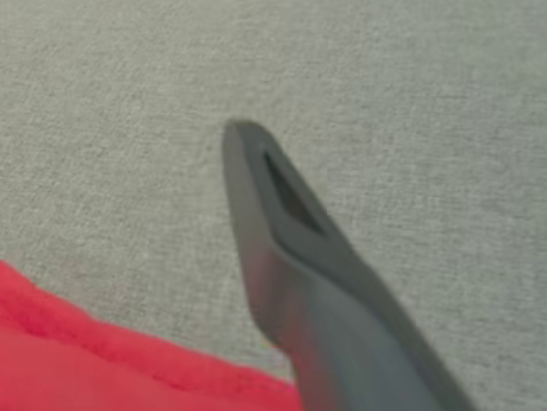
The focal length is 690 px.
Q1. Is the distance from the camera to pixel (256, 166) smaller than the distance from the camera to pixel (42, 328)?
1) No
2) Yes
A1. 2

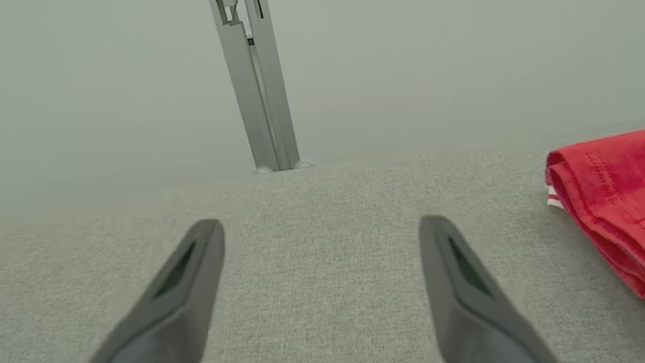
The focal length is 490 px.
Q2. Is the distance from the camera to pixel (475, 160) smaller than the distance from the camera to pixel (468, 132)?
1) No
2) Yes
A2. 2

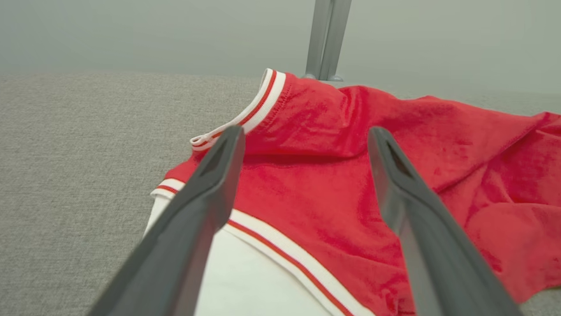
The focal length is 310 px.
Q3. Is the distance from the camera to pixel (51, 68) smaller than the distance from the camera to pixel (356, 182)?
1) Yes
2) No
A3. 2

